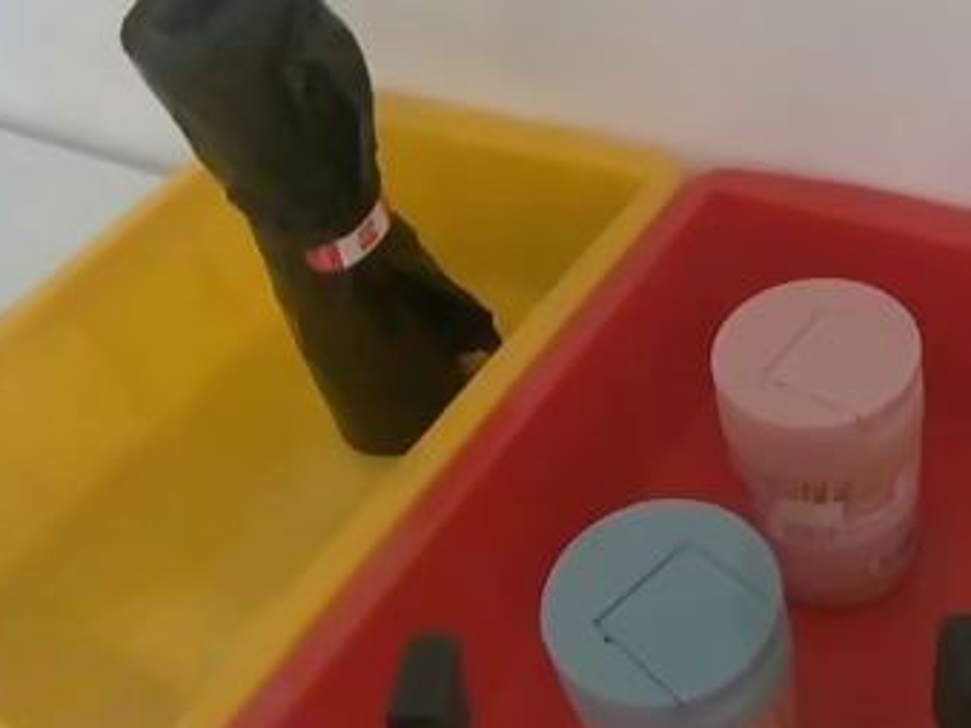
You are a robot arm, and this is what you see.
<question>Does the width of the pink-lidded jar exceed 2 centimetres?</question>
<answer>yes</answer>
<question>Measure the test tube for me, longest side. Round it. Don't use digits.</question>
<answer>not visible</answer>
